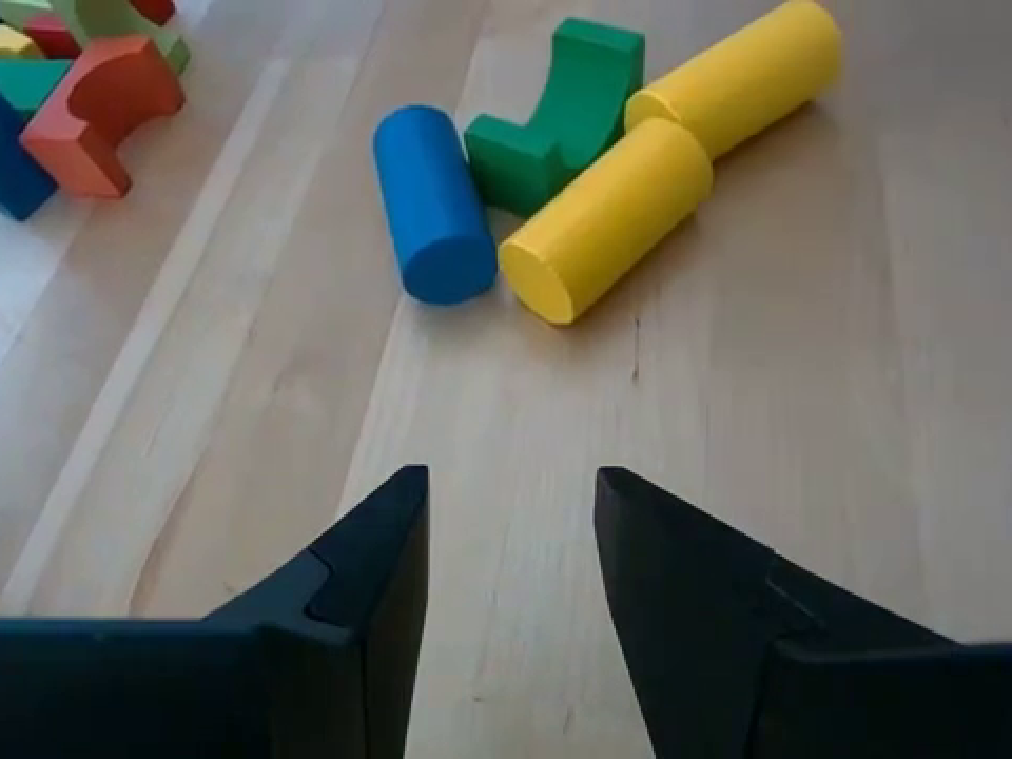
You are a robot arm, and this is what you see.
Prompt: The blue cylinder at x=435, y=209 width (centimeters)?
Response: Best guess: 2.8 centimeters.

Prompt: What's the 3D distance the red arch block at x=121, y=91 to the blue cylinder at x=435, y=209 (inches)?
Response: Straight line: 6.6 inches.

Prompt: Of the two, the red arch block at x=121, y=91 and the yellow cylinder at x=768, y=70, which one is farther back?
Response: It's the red arch block.

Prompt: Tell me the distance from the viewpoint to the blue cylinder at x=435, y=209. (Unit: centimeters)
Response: It's about 19.5 centimeters away.

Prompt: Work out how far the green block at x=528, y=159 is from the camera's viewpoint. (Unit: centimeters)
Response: 20.2 centimeters.

